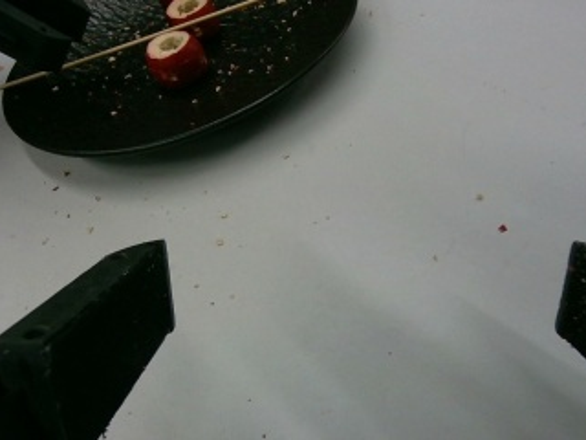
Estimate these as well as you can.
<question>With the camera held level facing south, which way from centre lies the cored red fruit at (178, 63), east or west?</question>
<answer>east</answer>
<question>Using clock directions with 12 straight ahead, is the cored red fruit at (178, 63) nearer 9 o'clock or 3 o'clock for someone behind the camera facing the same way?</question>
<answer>9 o'clock</answer>
